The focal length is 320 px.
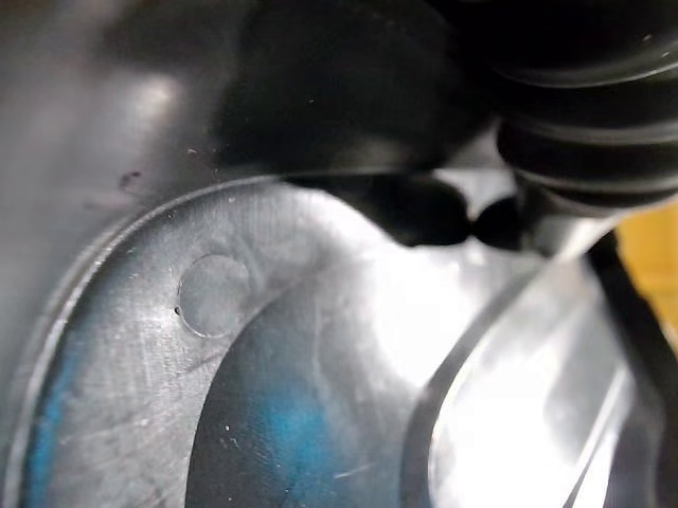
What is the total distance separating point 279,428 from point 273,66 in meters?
0.07

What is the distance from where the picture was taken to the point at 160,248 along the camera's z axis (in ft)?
0.20

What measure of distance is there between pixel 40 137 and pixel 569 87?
0.08 meters

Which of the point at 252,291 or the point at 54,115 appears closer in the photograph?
the point at 54,115

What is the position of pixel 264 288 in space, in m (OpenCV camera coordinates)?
(-0.018, 0.005, 0.069)

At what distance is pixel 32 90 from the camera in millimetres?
44

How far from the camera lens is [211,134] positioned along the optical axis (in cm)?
5.8

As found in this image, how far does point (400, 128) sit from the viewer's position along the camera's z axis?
73mm

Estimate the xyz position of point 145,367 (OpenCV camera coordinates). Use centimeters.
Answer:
(-3.7, 1.9, 5.8)

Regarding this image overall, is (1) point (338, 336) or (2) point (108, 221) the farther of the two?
(1) point (338, 336)

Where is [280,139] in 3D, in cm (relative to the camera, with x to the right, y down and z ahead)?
(-1.3, -2.4, 6.3)

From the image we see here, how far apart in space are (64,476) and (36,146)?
0.05 m

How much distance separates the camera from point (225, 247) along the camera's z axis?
6.5 centimetres

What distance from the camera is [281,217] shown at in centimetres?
7.0

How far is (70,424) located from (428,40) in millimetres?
92

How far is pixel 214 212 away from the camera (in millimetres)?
64

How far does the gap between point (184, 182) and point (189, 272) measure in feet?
0.06

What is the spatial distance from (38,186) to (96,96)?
0.053 ft

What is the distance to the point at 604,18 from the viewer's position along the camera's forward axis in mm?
45

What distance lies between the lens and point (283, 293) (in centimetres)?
7.2

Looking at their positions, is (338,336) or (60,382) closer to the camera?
(60,382)
